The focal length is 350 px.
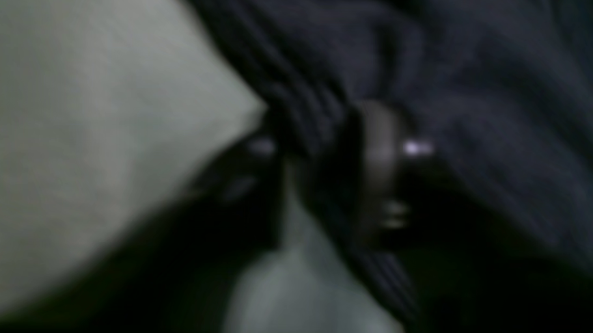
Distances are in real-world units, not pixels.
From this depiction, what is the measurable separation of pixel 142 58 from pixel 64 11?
0.071ft

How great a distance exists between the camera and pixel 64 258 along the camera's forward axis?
9.7 cm

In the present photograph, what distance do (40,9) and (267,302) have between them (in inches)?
4.11

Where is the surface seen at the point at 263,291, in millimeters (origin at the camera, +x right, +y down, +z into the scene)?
(-10, 40, 116)

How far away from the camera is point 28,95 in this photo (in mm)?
94

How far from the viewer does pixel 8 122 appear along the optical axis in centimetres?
9.3

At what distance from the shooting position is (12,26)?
0.305ft

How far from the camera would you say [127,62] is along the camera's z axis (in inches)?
4.00

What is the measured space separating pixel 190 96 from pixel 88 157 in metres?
0.031

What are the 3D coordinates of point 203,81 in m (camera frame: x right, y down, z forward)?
(-0.028, -0.026, 0.109)

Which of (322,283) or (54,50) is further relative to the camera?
(322,283)

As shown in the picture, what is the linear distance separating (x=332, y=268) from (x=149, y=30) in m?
0.093

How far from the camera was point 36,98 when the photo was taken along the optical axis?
0.095 metres

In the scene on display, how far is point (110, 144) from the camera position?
0.330ft

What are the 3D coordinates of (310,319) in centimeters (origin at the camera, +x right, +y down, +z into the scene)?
(0.5, 5.1, 12.1)

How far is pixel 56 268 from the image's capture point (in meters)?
0.097

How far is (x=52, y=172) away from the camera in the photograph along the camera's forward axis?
0.096 meters

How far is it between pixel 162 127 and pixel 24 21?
4.2 centimetres

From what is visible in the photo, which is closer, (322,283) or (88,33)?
(88,33)

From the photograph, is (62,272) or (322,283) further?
(322,283)
